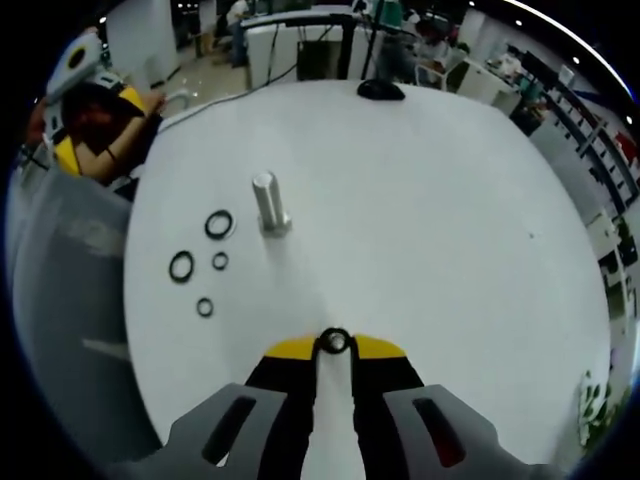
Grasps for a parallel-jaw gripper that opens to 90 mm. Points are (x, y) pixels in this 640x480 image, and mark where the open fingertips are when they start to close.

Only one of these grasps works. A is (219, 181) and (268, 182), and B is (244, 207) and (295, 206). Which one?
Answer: B

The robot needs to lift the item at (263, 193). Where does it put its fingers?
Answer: [[238, 220], [300, 190]]

